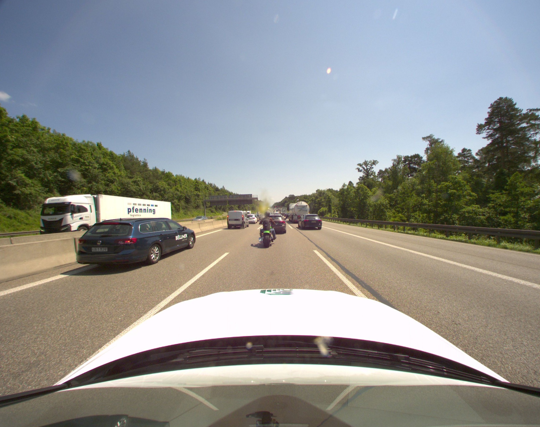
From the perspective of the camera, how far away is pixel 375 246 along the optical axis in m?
8.89

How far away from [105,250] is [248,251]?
447 centimetres

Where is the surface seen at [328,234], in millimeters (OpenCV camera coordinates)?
(3907, 1553, 14443)

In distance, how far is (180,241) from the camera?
8.13 meters

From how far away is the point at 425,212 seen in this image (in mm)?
29052

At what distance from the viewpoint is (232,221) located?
20.6 metres

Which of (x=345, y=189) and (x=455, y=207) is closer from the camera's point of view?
(x=455, y=207)

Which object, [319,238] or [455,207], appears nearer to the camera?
[319,238]

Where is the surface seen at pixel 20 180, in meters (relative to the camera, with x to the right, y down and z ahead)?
(-34.57, -4.30, 27.60)

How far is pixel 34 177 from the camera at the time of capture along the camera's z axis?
3088cm

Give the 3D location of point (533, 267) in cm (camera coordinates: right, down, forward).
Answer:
(680, 142, 529)

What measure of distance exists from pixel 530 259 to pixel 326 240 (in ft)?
23.1

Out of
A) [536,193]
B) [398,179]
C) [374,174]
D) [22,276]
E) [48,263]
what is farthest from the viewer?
[374,174]

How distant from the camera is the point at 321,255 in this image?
286 inches

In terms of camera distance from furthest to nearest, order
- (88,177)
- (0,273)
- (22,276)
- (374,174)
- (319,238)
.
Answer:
(374,174), (88,177), (319,238), (22,276), (0,273)

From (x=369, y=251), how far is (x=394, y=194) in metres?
40.4

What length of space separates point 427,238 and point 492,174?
45.2m

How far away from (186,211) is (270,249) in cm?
7217

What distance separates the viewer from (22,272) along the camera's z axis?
5068 millimetres

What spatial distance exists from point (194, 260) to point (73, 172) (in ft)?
150

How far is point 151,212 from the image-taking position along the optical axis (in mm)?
28365

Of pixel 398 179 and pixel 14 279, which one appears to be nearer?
pixel 14 279

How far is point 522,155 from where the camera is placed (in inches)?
1272
